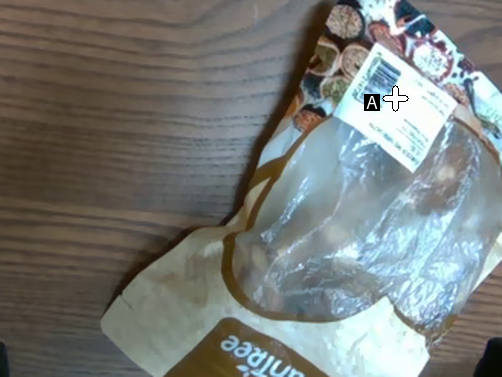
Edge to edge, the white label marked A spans 4 cm.
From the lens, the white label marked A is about 22 cm away.
